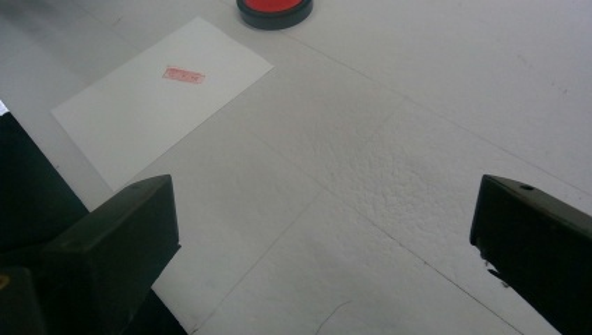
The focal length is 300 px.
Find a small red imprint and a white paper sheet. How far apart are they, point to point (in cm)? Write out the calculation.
Small red imprint: at (175, 73), depth ≈ 24.7 cm
White paper sheet: at (126, 119), depth ≈ 22.8 cm
Offset in the image plane ≈ 5.0 cm
Depth offset = 24.7 − 22.8 = 1.9 cm
Distance = √(offset in the image plane² + depth offset²) = √(5.0² + 1.9²) = 5.3 cm
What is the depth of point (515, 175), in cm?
18.2
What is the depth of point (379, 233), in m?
0.171
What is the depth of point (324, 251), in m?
0.169
